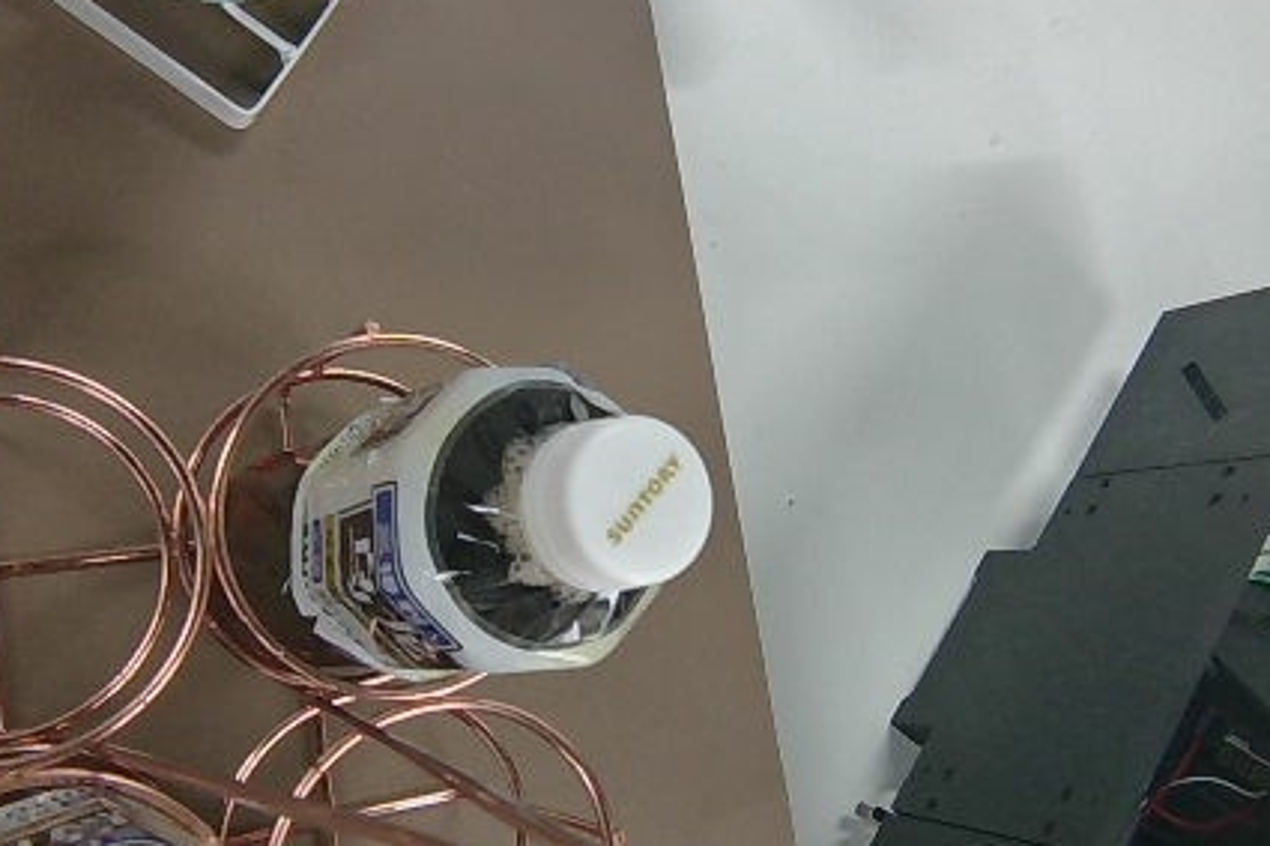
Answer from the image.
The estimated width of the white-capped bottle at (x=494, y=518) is 2 in.
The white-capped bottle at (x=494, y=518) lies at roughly 10 in from the camera.
